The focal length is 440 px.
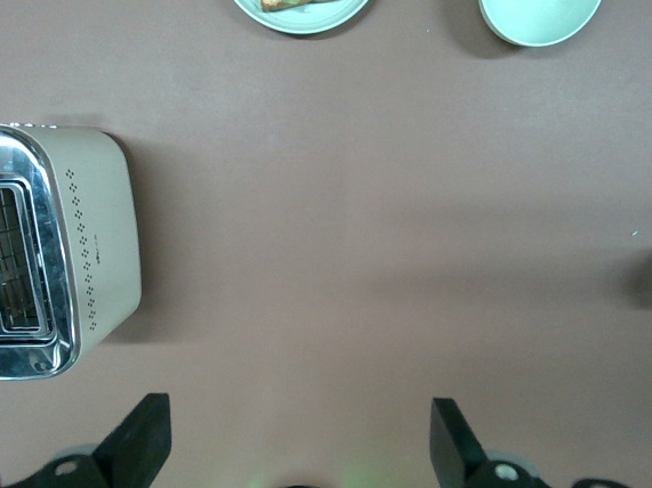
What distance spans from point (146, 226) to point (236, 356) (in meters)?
0.219

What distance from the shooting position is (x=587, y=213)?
581 mm

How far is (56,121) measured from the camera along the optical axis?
55.9cm

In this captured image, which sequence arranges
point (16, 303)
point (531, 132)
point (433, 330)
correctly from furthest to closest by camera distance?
point (433, 330)
point (531, 132)
point (16, 303)

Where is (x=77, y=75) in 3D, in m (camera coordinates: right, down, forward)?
(-0.306, -0.207, 0.547)

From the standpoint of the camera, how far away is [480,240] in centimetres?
59.0

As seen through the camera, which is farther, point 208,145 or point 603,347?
point 603,347

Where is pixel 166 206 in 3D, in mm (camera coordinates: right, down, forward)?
(-210, -48, 582)

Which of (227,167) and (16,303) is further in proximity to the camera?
(227,167)

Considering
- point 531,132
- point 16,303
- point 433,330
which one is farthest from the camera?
point 433,330

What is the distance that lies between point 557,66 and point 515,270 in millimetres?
262

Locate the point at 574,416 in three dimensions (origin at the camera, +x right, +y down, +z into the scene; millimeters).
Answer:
(373, 259, 649)

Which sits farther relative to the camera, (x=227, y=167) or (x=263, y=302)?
(x=263, y=302)

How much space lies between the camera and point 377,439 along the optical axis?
0.659 meters

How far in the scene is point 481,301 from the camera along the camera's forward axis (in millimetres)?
609

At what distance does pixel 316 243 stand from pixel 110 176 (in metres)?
0.262

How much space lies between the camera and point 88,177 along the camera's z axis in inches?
18.21

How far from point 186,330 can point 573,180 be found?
0.559 m

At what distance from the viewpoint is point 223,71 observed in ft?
1.788

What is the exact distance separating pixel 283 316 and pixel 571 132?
446 mm

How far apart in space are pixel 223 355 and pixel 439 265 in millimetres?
328

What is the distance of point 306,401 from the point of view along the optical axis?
64.6cm

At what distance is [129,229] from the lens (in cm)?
55.2
